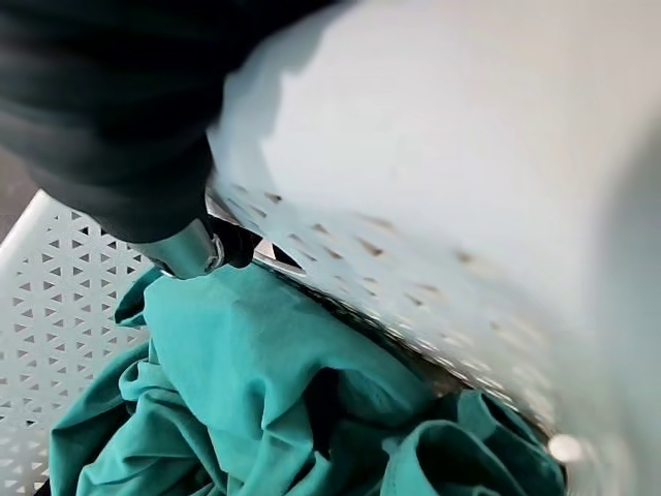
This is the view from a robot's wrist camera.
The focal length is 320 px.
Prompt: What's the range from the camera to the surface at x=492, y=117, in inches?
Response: 1.5

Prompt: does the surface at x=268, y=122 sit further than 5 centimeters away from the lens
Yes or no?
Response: yes

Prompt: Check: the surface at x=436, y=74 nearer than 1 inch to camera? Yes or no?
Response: no

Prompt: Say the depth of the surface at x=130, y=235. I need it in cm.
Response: 9.3

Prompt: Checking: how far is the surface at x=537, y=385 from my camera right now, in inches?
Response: 3.2

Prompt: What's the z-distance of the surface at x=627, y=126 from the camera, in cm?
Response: 3.9

